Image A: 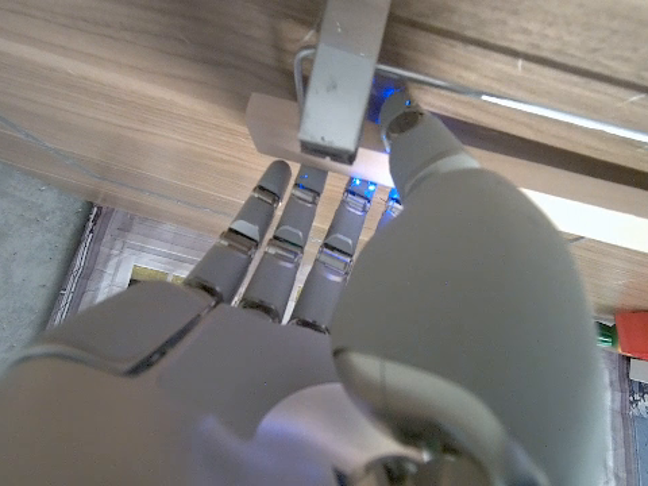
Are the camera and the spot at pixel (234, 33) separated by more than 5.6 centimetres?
Yes
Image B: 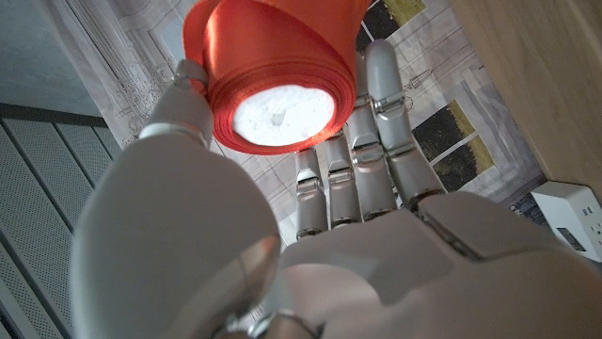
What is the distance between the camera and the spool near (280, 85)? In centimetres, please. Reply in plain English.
8.6 centimetres, roughly.
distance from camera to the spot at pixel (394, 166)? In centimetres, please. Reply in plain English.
Around 10.1 centimetres.
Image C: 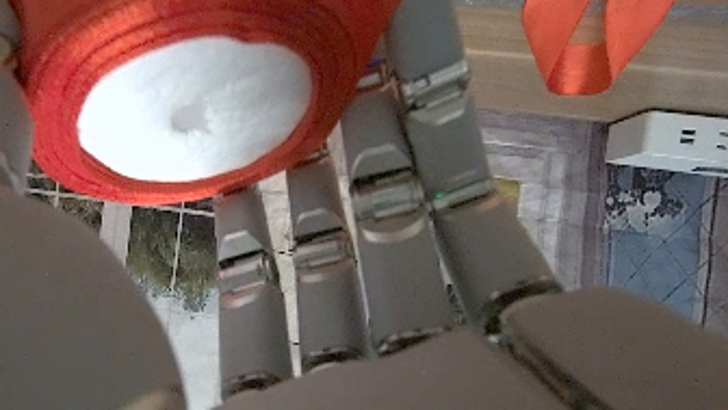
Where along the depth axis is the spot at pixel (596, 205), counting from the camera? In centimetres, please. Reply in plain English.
I'd estimate 70.3 centimetres.
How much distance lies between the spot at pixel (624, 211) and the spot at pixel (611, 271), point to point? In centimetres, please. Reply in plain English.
About 7.1 centimetres.
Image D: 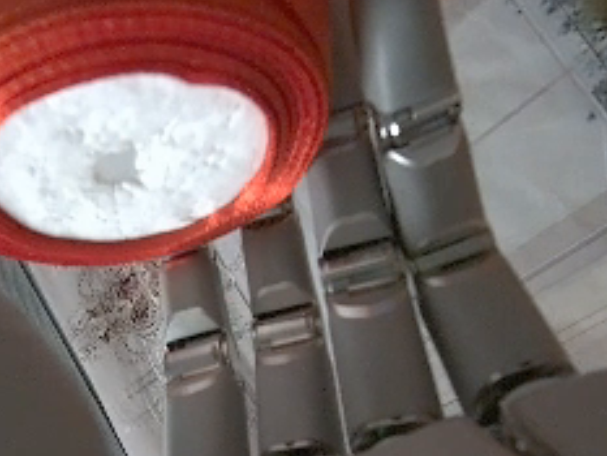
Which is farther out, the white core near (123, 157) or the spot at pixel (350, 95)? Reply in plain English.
Probably the spot at pixel (350, 95).
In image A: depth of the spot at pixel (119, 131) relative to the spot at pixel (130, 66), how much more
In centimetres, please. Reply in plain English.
Just about 6.1 centimetres.
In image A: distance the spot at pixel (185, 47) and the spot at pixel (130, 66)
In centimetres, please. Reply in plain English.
My estimate is 3.8 centimetres.
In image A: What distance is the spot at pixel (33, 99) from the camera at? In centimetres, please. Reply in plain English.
Its depth is about 19.1 centimetres.
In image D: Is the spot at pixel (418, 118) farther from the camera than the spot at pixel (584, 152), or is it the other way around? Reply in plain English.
The spot at pixel (584, 152) is further away.
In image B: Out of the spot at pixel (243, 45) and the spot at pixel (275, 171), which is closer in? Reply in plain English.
The nearer one is the spot at pixel (243, 45).
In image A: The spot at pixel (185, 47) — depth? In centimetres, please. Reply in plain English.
Estimated at 11.3 centimetres.
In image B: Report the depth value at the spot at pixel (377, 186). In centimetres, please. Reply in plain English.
The spot at pixel (377, 186) sits about 10.3 centimetres away.
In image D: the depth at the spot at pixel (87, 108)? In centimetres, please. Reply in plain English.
Depth: 8.8 centimetres.
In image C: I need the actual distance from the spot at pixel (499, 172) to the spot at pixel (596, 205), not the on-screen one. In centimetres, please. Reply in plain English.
roughly 12.1 centimetres
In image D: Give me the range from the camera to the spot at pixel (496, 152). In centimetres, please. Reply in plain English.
Depth: 49.3 centimetres.
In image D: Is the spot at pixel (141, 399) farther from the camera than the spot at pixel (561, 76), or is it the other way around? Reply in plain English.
That would be the spot at pixel (141, 399).
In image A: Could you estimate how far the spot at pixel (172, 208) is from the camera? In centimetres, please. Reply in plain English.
About 33.9 centimetres.
